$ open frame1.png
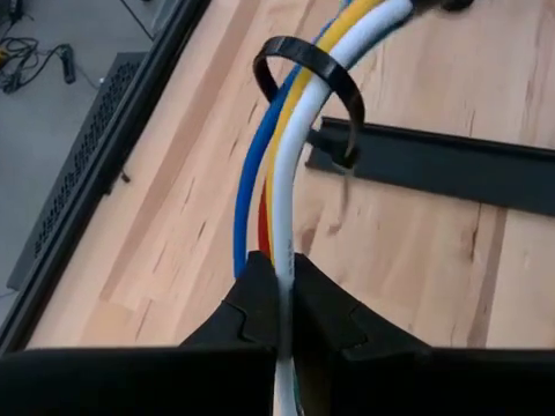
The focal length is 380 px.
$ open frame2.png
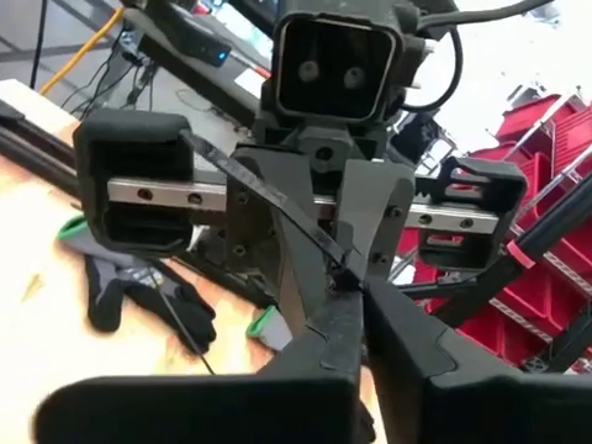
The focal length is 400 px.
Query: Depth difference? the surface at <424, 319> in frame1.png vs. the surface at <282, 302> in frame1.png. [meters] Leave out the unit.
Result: 0.181
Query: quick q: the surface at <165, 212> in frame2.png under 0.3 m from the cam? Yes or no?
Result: yes
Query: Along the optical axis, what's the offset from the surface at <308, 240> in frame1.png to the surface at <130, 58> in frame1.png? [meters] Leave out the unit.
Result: 0.562
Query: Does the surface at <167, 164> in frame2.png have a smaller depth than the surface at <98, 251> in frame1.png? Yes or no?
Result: yes
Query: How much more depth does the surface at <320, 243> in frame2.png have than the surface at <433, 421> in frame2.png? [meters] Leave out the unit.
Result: 0.071
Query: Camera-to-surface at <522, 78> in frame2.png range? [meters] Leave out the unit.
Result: 3.483
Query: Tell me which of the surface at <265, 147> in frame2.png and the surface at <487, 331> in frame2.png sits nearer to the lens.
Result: surface at <265, 147> in frame2.png
